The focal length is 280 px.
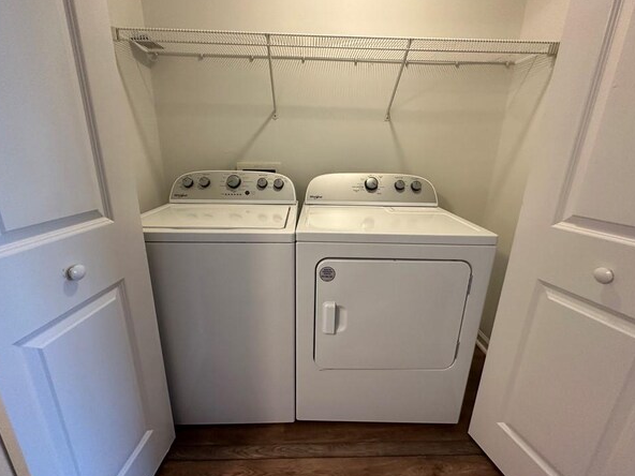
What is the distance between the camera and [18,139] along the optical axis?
56cm

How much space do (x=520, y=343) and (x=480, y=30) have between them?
1.67 metres

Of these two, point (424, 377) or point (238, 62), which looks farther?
point (238, 62)

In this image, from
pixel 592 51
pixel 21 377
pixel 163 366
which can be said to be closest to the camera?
pixel 21 377

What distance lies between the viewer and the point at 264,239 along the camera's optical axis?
1060 millimetres

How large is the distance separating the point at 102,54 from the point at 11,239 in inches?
20.8

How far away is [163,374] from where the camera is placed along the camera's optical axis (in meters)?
1.16

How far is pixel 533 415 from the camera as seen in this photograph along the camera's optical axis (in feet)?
3.39

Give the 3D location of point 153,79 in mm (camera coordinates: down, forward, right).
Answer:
(-932, 1605, -963)

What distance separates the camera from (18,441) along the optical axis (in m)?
0.60

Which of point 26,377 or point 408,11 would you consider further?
point 408,11

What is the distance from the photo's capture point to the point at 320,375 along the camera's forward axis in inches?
50.9

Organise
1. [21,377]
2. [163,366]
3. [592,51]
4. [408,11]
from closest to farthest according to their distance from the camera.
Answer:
[21,377], [592,51], [163,366], [408,11]

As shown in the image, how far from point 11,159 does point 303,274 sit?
0.85 meters

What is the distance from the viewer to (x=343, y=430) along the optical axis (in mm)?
1399

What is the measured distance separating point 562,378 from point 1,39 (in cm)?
169

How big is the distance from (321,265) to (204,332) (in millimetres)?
589

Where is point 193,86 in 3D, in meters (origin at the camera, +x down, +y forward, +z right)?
(-0.91, 1.63, -0.74)

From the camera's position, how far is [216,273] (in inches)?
43.1

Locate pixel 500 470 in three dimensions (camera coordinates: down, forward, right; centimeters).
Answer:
(98, 120, 77)

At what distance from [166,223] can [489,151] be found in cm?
194

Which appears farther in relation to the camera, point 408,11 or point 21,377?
point 408,11

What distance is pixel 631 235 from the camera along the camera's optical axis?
2.42ft
